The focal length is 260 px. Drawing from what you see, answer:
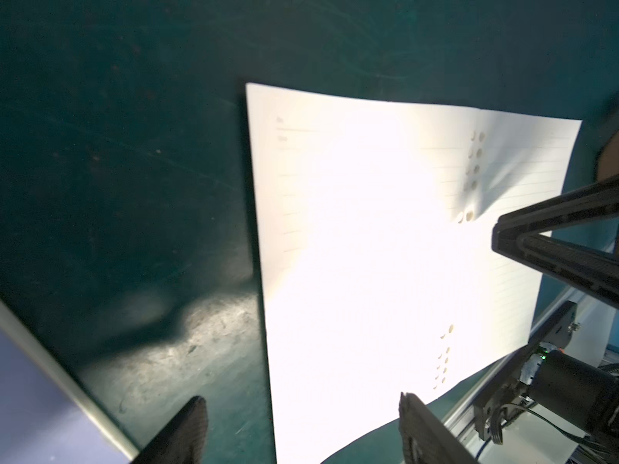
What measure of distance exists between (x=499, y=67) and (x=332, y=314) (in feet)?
0.577

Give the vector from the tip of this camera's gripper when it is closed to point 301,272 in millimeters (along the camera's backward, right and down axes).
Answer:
(-38, -3, -36)

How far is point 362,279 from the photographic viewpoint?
0.152m

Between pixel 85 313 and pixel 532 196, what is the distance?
305 millimetres

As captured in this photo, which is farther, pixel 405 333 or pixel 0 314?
pixel 405 333

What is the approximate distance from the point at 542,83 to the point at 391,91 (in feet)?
0.464

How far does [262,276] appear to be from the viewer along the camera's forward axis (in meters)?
0.121

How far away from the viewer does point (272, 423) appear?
0.146m

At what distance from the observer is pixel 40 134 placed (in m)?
0.078

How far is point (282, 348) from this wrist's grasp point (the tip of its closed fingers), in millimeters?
45

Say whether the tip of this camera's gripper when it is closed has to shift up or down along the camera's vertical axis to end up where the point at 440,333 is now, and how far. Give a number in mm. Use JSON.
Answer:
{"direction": "down", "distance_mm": 21}

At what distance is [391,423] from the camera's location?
204 mm

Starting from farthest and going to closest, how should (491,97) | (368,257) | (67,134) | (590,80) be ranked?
(590,80) → (491,97) → (368,257) → (67,134)

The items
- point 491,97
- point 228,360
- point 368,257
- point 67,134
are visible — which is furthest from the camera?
point 491,97

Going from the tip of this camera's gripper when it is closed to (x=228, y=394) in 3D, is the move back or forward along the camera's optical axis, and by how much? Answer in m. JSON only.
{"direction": "forward", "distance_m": 0.035}

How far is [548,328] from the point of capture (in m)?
0.309

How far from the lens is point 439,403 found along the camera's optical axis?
236 millimetres

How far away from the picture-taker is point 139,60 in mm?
86

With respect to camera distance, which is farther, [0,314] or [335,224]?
[335,224]

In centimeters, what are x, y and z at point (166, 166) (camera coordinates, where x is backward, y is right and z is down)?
(-9.6, -5.3, -2.2)

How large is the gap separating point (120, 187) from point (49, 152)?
2.0 centimetres

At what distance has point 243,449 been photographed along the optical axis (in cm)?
14.1

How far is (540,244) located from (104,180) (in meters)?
0.208

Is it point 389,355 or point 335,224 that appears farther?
point 389,355

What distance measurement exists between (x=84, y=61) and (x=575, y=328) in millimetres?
520

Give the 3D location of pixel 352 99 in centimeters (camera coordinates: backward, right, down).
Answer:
(-12.5, 2.0, -5.7)

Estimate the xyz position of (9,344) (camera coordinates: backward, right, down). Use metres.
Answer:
(-0.084, -0.102, 0.036)
